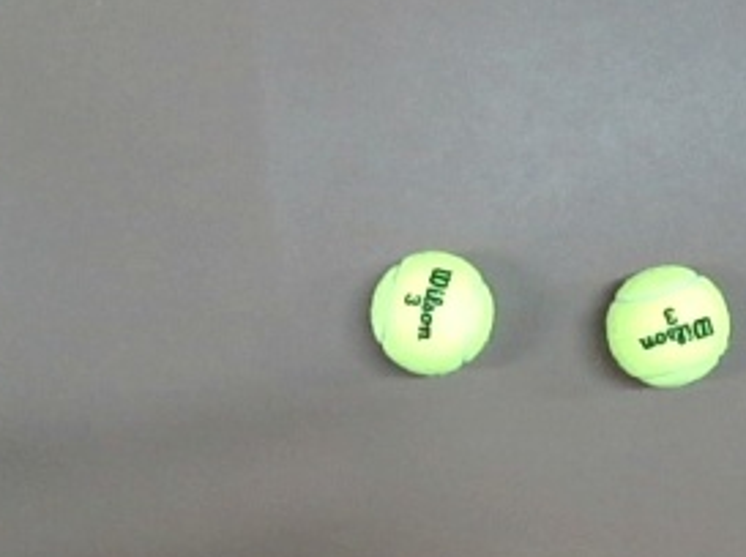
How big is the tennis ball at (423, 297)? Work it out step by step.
Real size ≈ 6.7 cm
Endpoints: (404, 258), (459, 368)
Size in pixels = √((459 − 404)² + (368 − 258)²) = 123 px
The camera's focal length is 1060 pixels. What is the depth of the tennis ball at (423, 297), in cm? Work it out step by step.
Distance = focal length × real size ÷ size in pixels = 1060 × 6.7 ÷ 123 = 57.7 cm
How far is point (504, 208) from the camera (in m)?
0.622
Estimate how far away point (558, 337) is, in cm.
63.3
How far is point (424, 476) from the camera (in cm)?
64.3
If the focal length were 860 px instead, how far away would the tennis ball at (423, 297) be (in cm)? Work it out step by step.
Distance = focal length × real size ÷ size in pixels = 860 × 6.7 ÷ 123 = 46.8 cm
